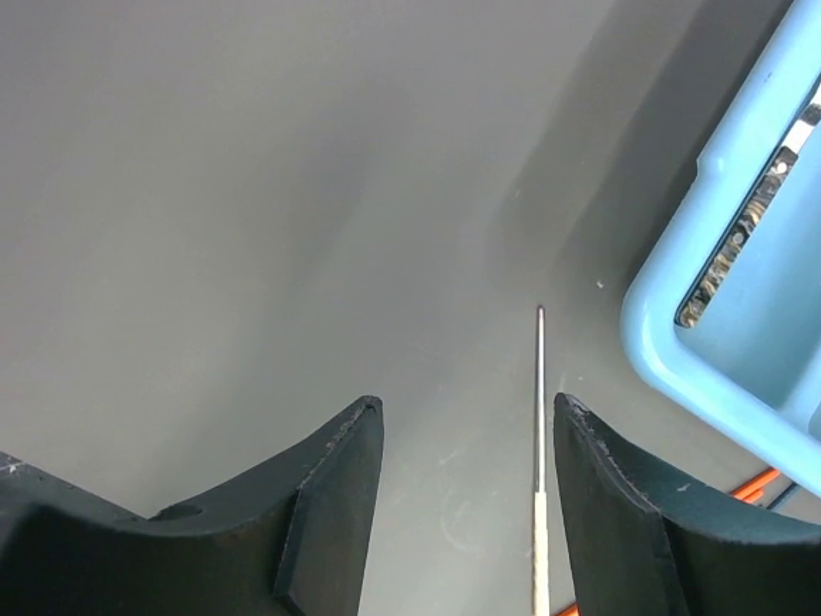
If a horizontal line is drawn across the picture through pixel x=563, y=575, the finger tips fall above it.
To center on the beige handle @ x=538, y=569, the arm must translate right.
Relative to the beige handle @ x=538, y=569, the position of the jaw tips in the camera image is higher.
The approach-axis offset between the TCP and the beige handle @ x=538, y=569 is 2.3 centimeters.
